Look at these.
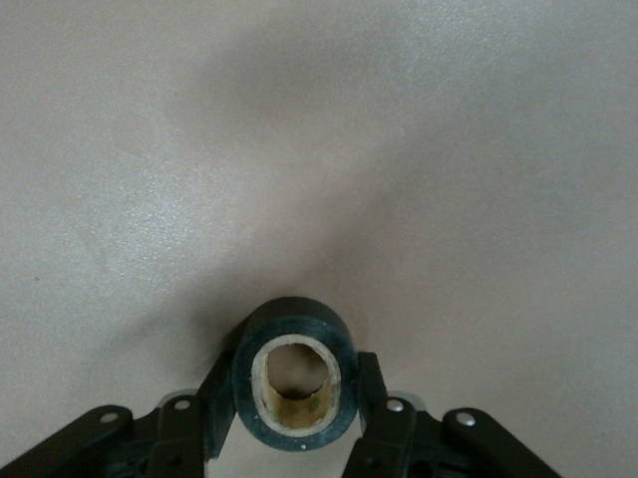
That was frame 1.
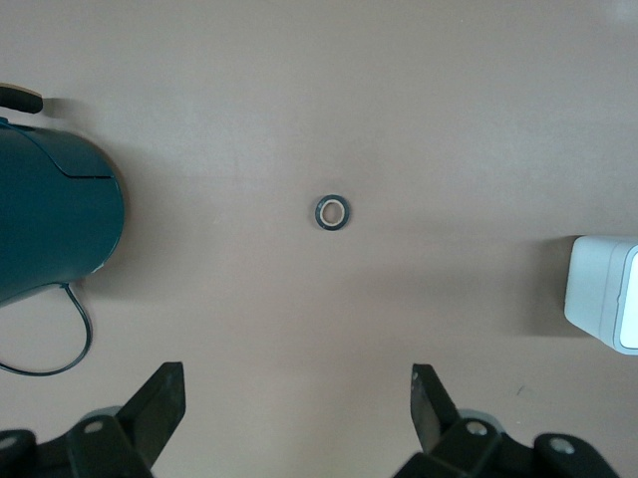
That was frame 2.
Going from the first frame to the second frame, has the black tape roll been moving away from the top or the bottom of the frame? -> the bottom
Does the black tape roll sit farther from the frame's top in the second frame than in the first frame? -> no
